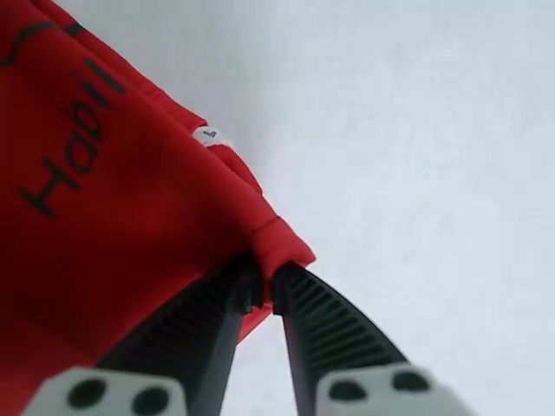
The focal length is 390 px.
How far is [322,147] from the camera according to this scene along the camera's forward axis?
0.18 meters

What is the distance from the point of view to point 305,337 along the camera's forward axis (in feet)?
0.30

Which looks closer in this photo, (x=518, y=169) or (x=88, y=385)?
(x=88, y=385)

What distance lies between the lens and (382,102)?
0.18 meters

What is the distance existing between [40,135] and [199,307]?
0.09 m

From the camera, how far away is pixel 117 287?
14.8cm

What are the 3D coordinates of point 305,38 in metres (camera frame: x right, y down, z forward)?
(0.014, -0.071, 0.172)

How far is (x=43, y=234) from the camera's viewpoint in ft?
0.46

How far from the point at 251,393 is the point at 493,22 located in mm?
210

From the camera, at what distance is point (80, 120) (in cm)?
13.5

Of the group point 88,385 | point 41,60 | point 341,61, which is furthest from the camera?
point 341,61

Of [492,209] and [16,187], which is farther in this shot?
[492,209]

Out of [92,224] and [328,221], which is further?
[328,221]

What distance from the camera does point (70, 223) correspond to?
0.14m

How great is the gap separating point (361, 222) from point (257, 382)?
9.2cm

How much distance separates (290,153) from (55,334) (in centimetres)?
11.8

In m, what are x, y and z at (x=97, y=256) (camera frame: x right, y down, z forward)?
(-0.064, 0.020, 0.145)

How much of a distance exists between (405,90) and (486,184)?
0.06 meters

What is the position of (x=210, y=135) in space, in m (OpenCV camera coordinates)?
(-0.025, -0.027, 0.159)

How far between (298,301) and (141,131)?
0.08 m

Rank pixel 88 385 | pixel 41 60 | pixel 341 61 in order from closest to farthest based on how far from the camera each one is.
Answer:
pixel 88 385, pixel 41 60, pixel 341 61

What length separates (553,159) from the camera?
0.656 feet

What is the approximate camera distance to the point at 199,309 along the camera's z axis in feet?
0.34
